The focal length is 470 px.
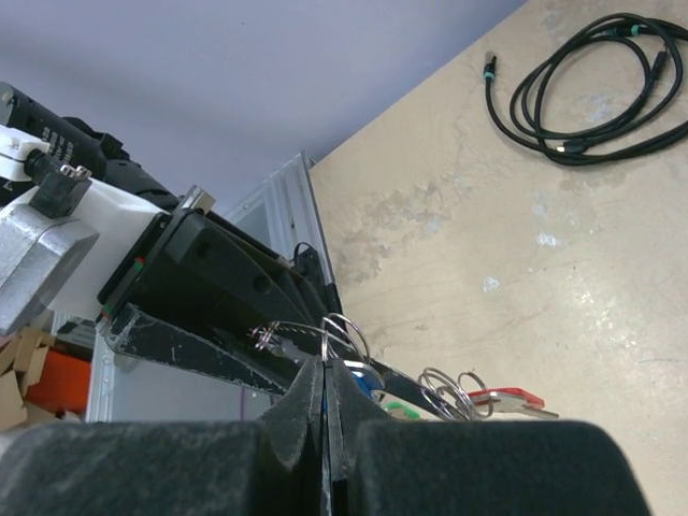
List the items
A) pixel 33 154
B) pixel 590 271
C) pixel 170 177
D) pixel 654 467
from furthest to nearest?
1. pixel 170 177
2. pixel 590 271
3. pixel 654 467
4. pixel 33 154

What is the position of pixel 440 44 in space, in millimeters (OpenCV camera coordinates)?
(134, -299, 659)

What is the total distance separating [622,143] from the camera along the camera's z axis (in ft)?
1.505

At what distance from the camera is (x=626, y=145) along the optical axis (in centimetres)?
45.6

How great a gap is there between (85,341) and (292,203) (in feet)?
2.992

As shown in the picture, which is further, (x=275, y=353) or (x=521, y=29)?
(x=521, y=29)

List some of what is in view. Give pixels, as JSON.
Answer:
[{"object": "red key", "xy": [506, 401]}, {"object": "green key", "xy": [399, 409]}]

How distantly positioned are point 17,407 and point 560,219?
2.560m

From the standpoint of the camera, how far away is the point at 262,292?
0.719 feet

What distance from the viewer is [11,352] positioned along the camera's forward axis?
2.257 m

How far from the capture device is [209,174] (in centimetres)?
76.2

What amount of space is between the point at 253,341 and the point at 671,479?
324 mm

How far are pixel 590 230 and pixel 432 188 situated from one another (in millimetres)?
196

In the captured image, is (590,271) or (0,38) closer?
(590,271)

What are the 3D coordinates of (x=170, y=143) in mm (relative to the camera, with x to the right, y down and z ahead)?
(-263, -173, 699)

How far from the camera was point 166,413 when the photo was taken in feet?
2.365

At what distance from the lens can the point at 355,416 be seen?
8.6 cm

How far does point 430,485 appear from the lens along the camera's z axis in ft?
0.102
